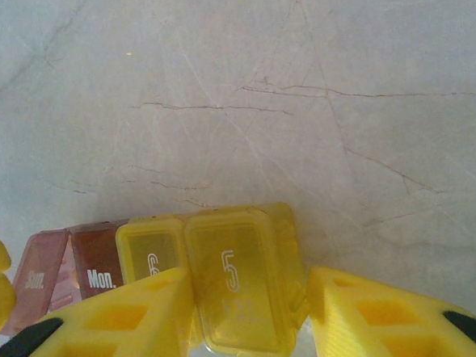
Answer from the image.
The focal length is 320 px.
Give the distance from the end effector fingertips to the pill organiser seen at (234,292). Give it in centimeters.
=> Roughly 0.9cm
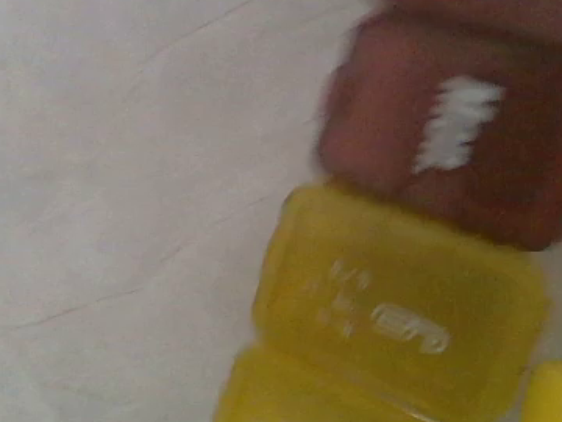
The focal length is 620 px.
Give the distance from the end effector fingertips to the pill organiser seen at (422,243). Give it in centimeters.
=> Roughly 3.8cm
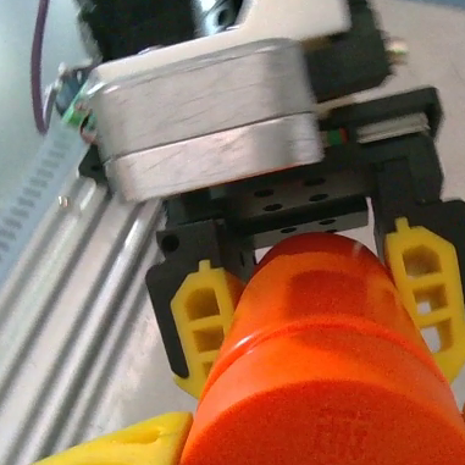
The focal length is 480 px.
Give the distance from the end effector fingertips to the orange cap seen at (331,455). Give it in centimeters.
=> Roughly 3.3cm
